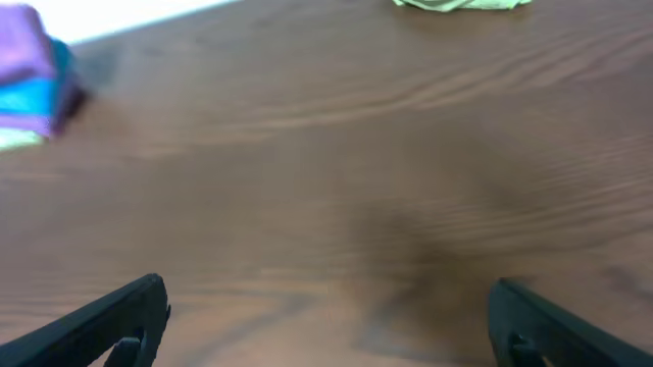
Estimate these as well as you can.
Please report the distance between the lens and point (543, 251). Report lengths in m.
0.234 m

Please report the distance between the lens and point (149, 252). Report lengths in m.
0.312 m

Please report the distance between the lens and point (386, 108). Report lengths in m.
0.347 m

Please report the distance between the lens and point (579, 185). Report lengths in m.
0.255 m

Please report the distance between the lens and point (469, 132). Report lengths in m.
0.306 m

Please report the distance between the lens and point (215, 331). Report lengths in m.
0.256 m

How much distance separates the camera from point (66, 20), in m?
0.624 m

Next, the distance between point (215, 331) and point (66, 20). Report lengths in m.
0.692 m

